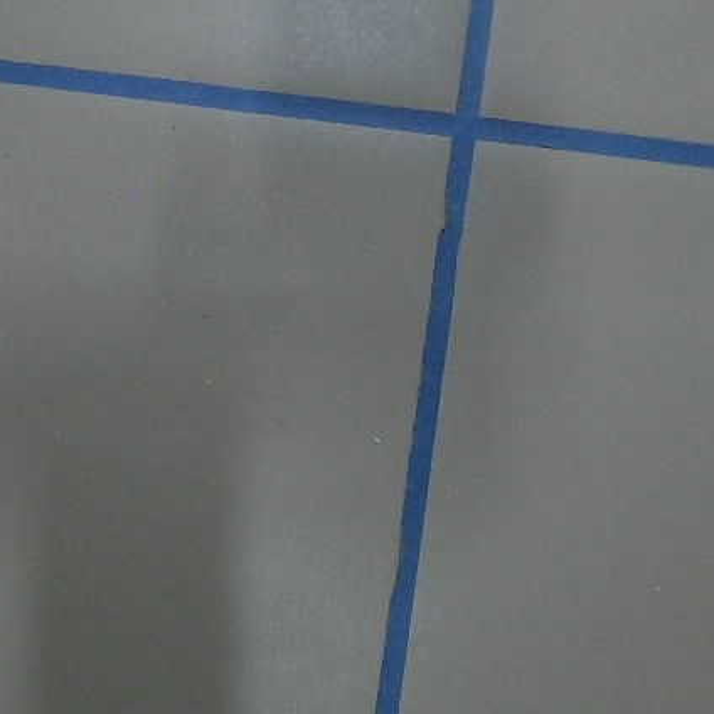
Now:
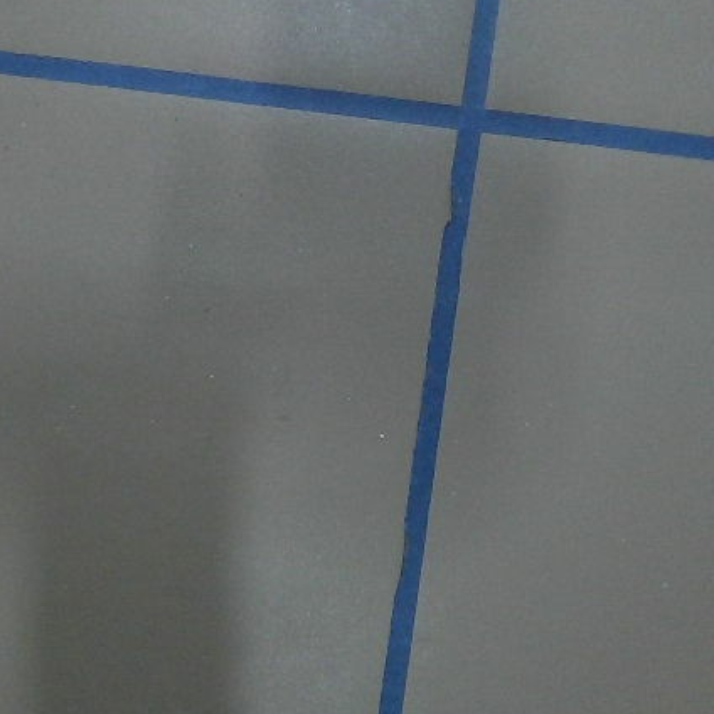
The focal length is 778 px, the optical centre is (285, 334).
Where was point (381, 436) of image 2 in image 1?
[377, 441]
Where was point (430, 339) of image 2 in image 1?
[425, 344]
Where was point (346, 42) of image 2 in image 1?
[341, 51]
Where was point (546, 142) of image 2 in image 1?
[540, 149]
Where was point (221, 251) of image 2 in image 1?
[218, 258]
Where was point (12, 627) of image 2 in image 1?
[11, 630]
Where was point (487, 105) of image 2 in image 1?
[481, 113]
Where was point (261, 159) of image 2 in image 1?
[258, 166]
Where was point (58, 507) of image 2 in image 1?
[56, 511]
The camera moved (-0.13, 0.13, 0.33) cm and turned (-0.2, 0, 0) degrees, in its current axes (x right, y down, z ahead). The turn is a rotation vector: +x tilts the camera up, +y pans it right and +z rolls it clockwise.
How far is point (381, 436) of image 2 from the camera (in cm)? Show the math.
Match in image 1: (377, 441)
Lens distortion: small
Without the rotation = (377, 441) rotated by (0.2, 0, 0) degrees = (377, 438)
Parallax in x = 377 − 381 = -4 px, too small to triangulate
Depth ≈ 34.1 cm
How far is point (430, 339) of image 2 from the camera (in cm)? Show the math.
Match in image 1: (425, 344)
Lens distortion: small
Without the rotation = (425, 344) rotated by (0.2, 0, 0) degrees = (425, 341)
Parallax in x = 425 − 430 = -5 px, too small to triangulate
Depth ≈ 34.0 cm
